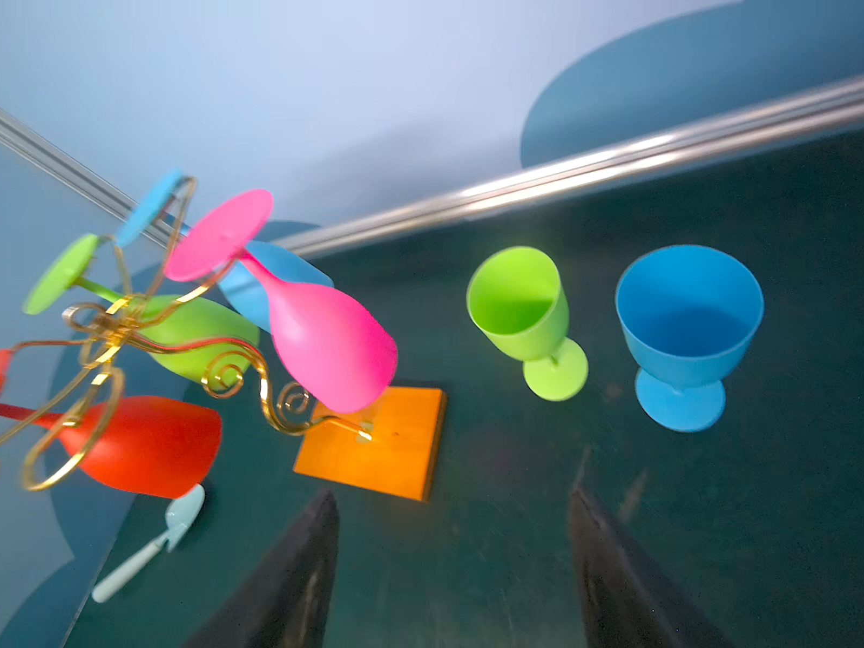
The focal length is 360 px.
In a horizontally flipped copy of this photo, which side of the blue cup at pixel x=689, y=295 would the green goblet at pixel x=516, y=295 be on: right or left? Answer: Right.
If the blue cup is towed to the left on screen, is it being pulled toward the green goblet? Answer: Yes.
